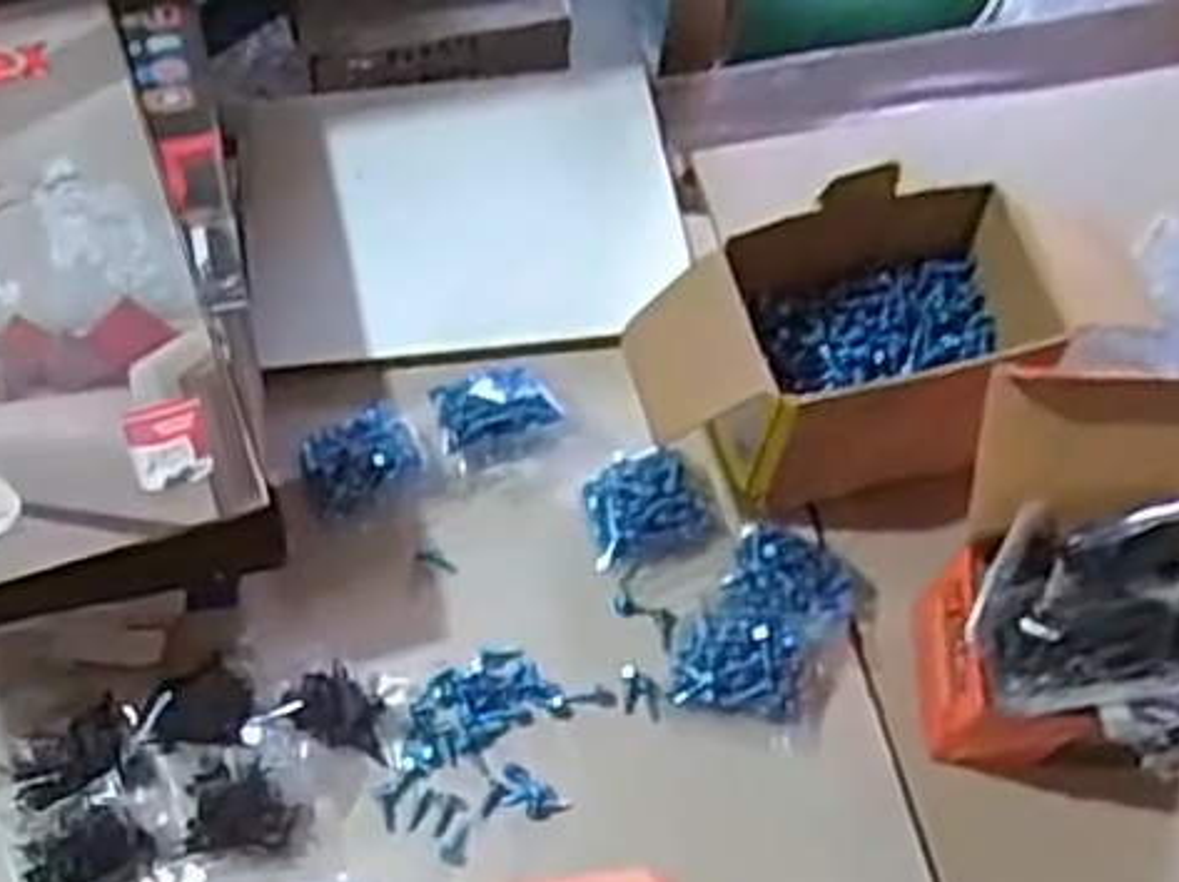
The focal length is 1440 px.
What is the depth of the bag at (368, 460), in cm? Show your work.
Opposite edges: (303, 488), (415, 432)
Actual span ≈ 6.5 cm
Apparent span = √((415 - 303)² + (488 - 432)²) = 125 px
Distance from the camera = focal length × actual span / apparent span = 1440 × 6.5 / 125 = 74.9 cm
